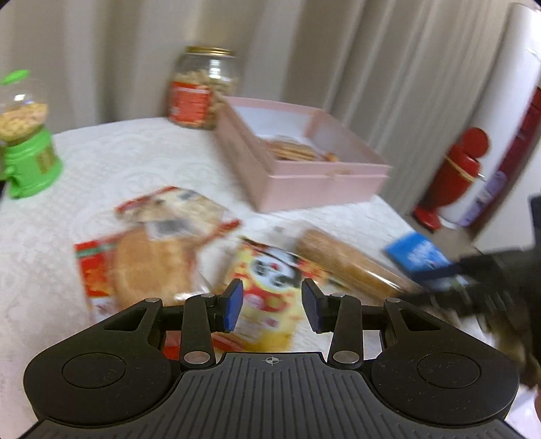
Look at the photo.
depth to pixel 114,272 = 155 millimetres
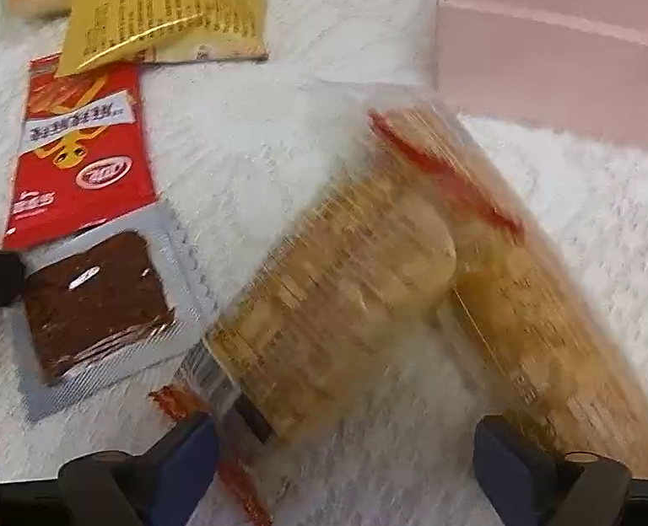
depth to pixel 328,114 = 254 millimetres
